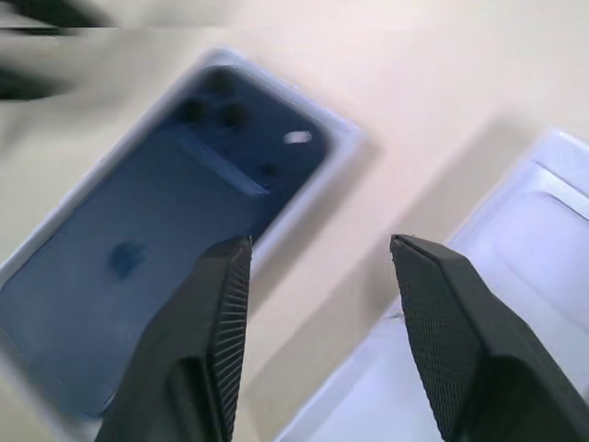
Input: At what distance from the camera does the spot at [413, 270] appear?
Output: Close to 8.8 cm.
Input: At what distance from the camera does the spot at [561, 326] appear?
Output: Close to 12.9 cm.
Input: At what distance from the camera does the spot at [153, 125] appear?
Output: Close to 17.8 cm.
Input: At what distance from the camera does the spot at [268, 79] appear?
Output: Close to 17.7 cm.
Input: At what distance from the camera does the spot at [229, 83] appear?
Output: Close to 17.8 cm.
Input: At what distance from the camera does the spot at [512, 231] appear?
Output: Close to 14.1 cm.
